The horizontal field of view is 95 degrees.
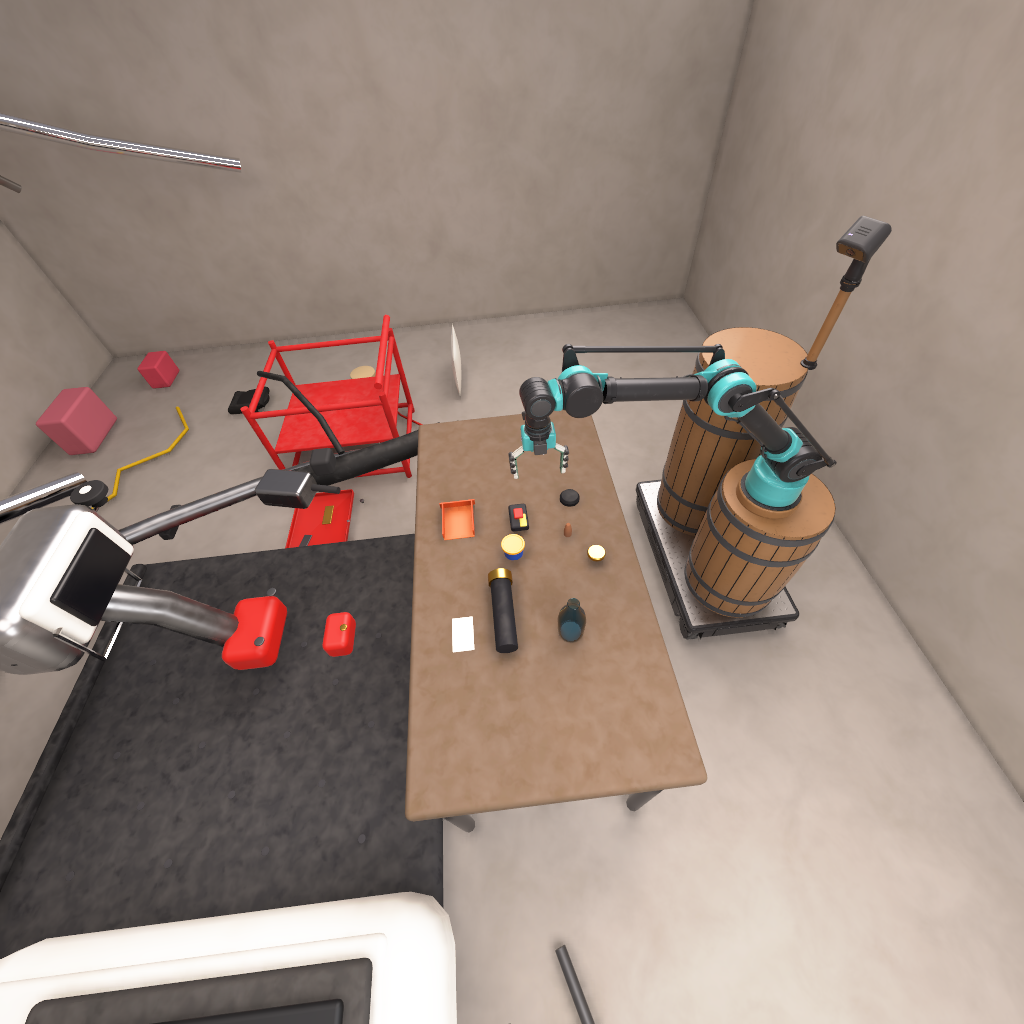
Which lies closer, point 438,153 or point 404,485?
point 404,485

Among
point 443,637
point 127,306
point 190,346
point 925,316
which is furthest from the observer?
point 190,346

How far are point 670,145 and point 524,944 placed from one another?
13.821 feet

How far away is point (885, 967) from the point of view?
1402 millimetres

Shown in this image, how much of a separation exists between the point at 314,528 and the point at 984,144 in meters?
3.10

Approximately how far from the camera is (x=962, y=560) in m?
1.75

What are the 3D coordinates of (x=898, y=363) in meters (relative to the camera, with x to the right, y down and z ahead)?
(1.602, -0.616, 1.932)

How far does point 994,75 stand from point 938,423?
3.584 feet

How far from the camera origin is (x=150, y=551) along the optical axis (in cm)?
253.7

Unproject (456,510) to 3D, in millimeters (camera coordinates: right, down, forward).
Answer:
(-189, -5, 1584)

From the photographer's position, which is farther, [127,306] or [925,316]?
[127,306]

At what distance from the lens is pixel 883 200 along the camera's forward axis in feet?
6.28

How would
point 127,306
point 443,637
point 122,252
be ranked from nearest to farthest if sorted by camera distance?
point 443,637 < point 122,252 < point 127,306

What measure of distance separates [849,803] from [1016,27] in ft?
8.30

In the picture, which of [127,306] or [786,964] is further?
[127,306]

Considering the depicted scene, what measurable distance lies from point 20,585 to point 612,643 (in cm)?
163.4

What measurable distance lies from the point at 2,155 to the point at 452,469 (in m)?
3.57

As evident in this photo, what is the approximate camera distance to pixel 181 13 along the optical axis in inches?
94.58

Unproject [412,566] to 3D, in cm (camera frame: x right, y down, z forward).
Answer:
(-47.4, 25.9, 221.8)

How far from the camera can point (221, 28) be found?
2.46m

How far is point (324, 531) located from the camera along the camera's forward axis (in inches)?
99.86

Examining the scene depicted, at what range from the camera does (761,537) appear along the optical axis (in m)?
1.53

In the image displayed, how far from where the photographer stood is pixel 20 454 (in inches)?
116.50
